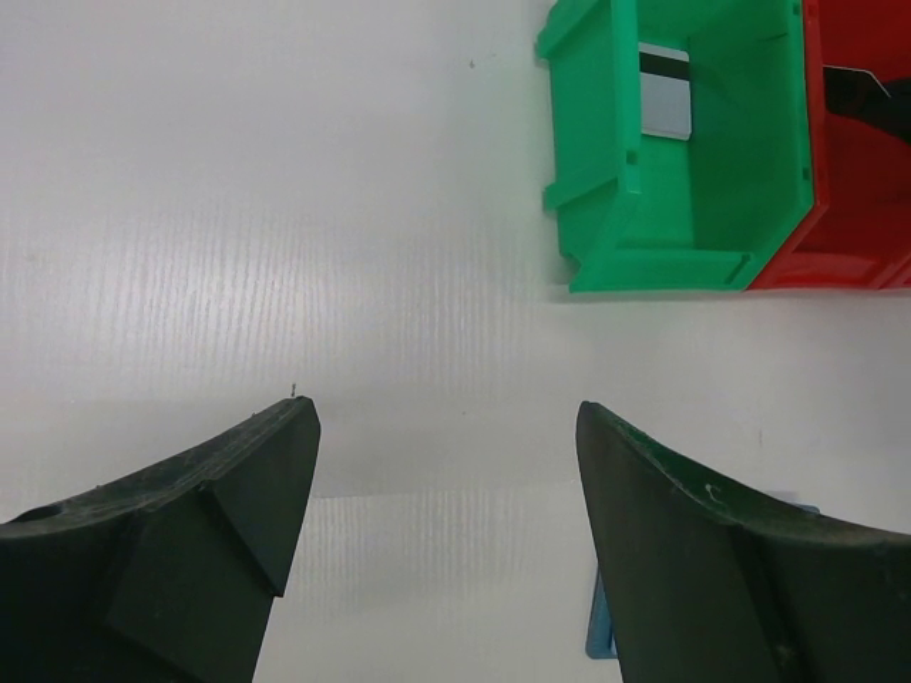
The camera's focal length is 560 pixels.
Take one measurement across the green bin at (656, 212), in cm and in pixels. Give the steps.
Physical size ≈ 13.4 cm
Edges: (555, 146), (808, 143)
Apparent size = √((808 − 555)² + (146 − 143)²) = 253 px
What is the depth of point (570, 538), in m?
0.326
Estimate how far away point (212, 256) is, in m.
0.264
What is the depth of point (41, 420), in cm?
23.9
